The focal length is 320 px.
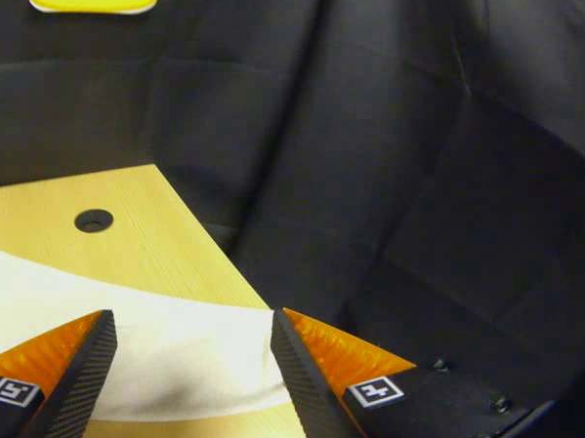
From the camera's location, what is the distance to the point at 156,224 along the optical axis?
0.384m

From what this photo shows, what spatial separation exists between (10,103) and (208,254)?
0.348 meters

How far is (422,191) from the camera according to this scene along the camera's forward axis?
54.6 centimetres

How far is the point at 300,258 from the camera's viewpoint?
2.171 ft

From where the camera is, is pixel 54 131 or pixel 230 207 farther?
pixel 230 207

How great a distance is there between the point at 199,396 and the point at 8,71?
1.505 feet

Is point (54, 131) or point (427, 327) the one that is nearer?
point (54, 131)

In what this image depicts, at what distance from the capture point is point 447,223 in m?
0.521

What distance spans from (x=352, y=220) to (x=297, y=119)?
238mm

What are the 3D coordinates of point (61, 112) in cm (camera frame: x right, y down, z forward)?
(-30.6, -16.3, 31.5)

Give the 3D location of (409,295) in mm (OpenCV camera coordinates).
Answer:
(247, 174, 592)

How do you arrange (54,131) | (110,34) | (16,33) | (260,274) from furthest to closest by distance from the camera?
1. (260,274)
2. (54,131)
3. (110,34)
4. (16,33)

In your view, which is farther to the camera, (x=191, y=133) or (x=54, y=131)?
(x=191, y=133)

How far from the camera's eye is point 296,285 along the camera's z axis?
709mm

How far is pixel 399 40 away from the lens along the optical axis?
16.87 inches

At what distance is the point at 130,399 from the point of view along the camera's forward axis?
0.195 metres

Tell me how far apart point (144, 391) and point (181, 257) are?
0.620ft

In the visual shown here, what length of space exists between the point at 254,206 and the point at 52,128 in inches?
16.12

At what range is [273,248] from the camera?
654 mm

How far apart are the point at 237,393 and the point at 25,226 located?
340 millimetres

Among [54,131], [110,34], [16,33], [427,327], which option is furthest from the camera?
[427,327]

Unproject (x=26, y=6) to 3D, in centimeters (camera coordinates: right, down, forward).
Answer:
(-27.2, -27.3, 17.2)

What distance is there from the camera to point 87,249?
308mm
